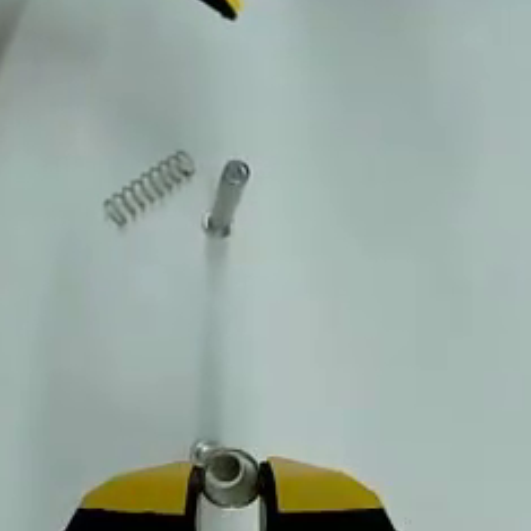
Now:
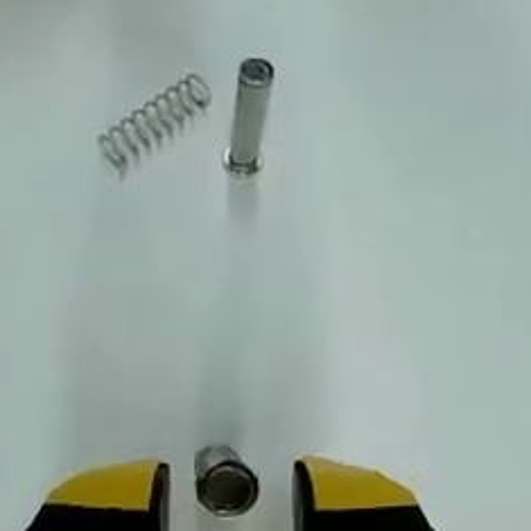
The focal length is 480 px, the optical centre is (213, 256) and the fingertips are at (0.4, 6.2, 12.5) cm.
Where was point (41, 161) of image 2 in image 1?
[54, 217]
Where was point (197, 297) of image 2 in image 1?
[178, 334]
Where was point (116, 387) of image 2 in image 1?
[112, 407]
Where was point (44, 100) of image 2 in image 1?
[54, 163]
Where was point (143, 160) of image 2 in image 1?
[139, 219]
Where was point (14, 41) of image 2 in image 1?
[26, 103]
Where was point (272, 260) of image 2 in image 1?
[239, 306]
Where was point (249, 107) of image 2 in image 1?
[229, 195]
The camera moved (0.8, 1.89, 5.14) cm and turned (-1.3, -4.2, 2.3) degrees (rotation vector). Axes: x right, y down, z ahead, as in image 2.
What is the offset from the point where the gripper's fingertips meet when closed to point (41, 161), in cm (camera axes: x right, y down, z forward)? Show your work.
In image 1: (54, 217)
Lens distortion: too large to triangulate
Estimated depth ≈ 19.9 cm
Right of the camera ≈ -7.6 cm
Down from the camera ≈ -4.2 cm
Offset = (right, down, depth) - fingertips = (-7.6, -4.2, 19.9) - (0.4, 6.2, 12.5) = (-8.0, -10.4, 7.4) cm
Between the fingers? no
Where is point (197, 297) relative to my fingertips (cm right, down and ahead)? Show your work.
In image 1: (178, 334)
Lens distortion: too large to triangulate
Estimated depth ≈ 18.1 cm
Right of the camera = (x - centre x) · depth / focal length = (197 - 213) · 18.1 / 480 = -0.6 cm
Down from the camera = (y - centre y) · depth / focal length = (297 - 256) · 18.1 / 480 = 1.5 cm
Offset = (right, down, depth) - fingertips = (-0.6, 1.5, 18.1) - (0.4, 6.2, 12.5) = (-1.0, -4.7, 5.6) cm
Between the fingers? no
